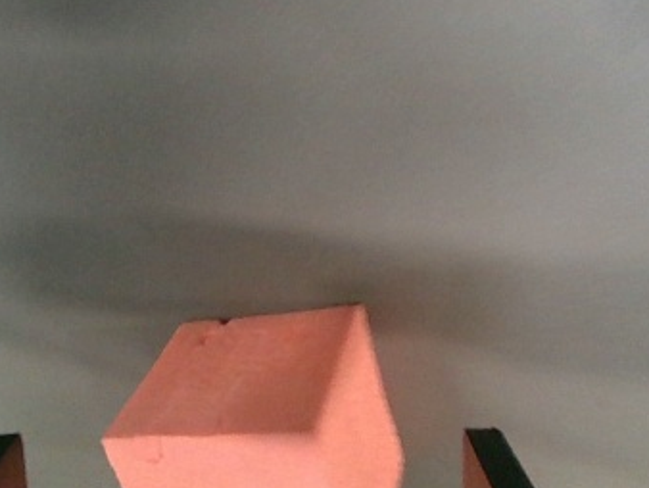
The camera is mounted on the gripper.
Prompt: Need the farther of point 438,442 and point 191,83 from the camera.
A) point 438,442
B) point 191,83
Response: A

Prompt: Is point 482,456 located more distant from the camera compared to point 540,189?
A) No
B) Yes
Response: A

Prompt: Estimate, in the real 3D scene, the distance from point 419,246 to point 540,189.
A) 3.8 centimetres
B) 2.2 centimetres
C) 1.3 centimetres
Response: A

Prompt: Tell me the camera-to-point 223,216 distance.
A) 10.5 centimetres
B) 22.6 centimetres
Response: B

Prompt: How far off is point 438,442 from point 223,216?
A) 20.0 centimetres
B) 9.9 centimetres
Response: B

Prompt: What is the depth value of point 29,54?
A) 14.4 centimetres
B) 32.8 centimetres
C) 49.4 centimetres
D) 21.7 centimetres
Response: D

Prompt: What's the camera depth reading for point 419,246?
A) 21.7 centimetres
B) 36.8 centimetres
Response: A

